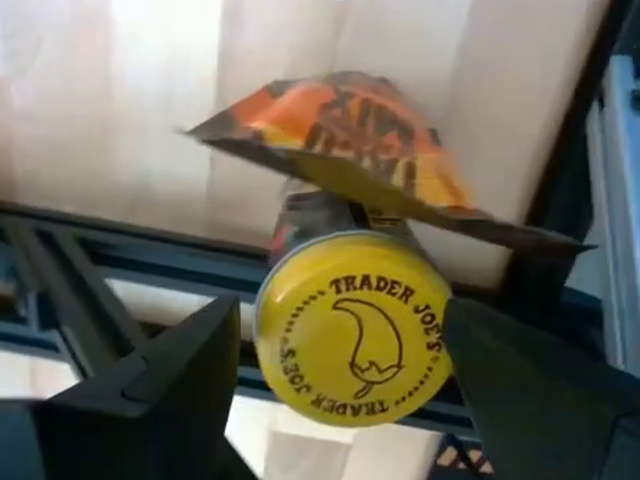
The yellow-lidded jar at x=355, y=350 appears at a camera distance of 4.3 inches.
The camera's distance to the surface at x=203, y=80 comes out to 7.8 inches.
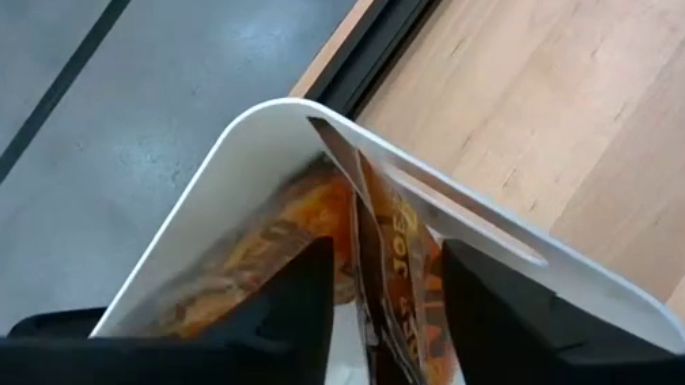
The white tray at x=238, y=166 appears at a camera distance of 5.6 inches.
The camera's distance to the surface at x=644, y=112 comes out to 7.2 inches.
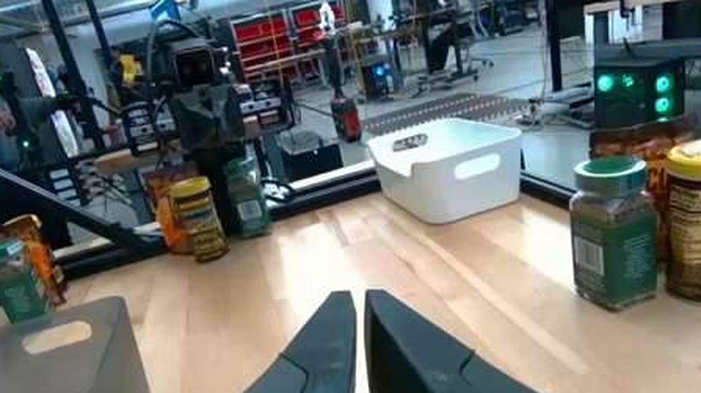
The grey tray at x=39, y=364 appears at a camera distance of 15.6 inches.
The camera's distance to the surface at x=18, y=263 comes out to 21.7 inches.
